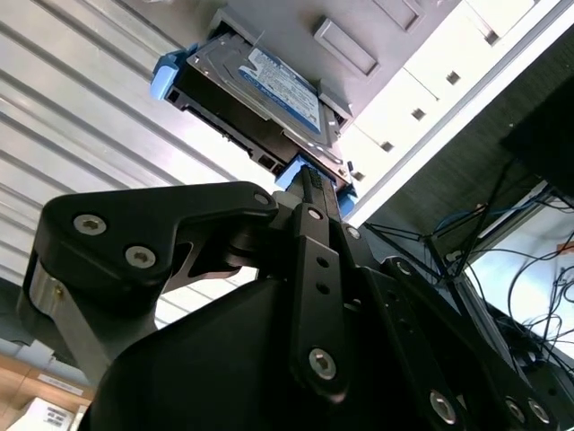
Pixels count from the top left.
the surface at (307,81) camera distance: 0.293 m
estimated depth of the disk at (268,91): 0.200 m
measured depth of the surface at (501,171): 1.239 m
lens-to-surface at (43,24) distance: 0.289 m
